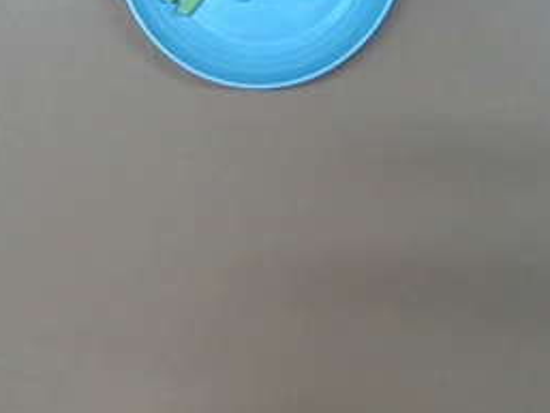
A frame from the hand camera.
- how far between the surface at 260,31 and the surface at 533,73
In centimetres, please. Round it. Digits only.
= 20
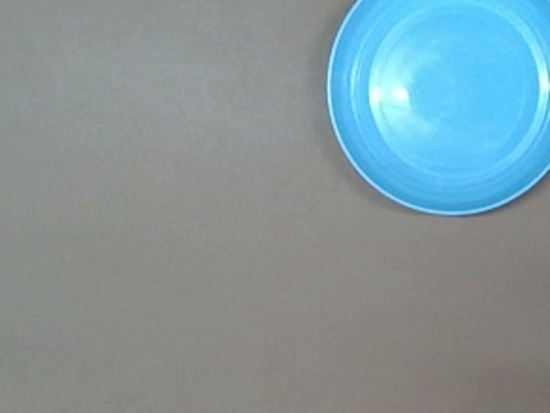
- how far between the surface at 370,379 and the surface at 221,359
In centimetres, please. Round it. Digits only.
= 13
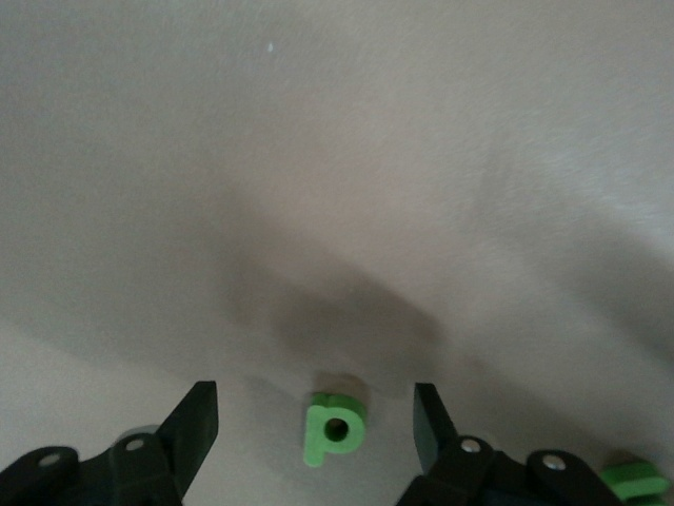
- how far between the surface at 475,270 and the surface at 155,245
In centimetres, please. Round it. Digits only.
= 12
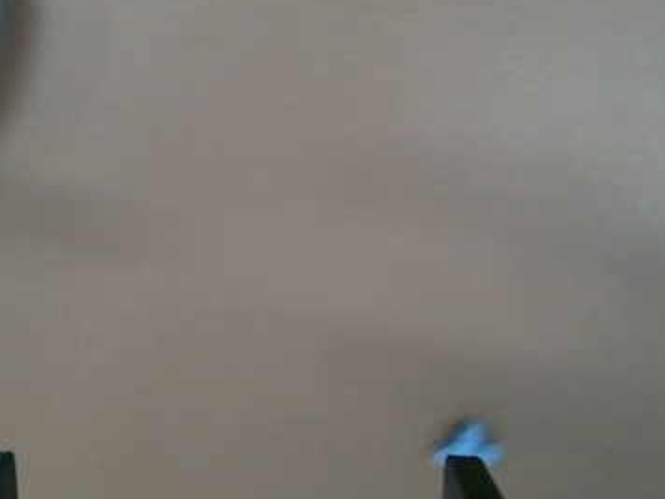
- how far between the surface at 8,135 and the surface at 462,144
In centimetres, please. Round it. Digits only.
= 21
